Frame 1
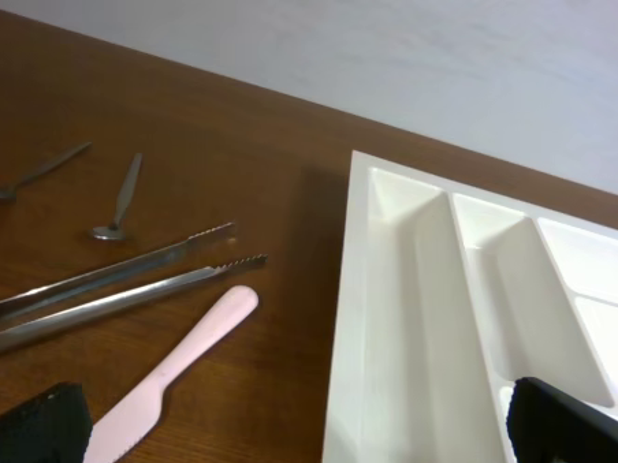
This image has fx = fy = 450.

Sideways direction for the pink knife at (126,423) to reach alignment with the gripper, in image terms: right.
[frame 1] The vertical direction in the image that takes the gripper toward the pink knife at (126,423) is down.
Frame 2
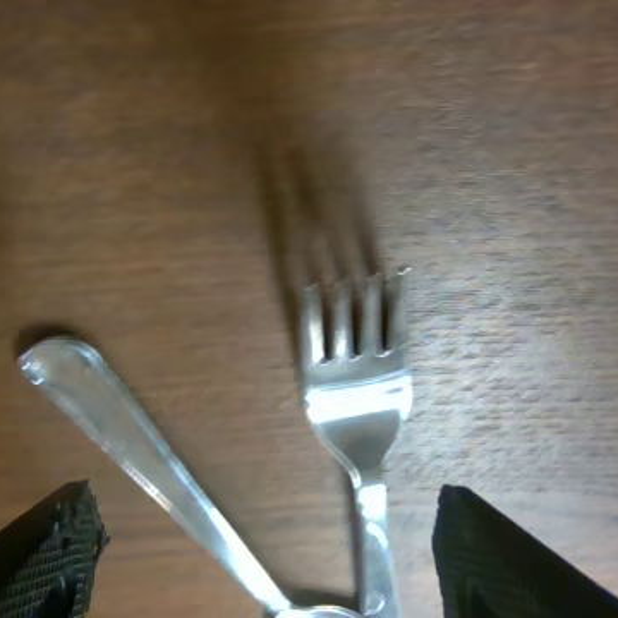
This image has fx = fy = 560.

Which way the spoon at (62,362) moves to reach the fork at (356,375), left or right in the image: right.
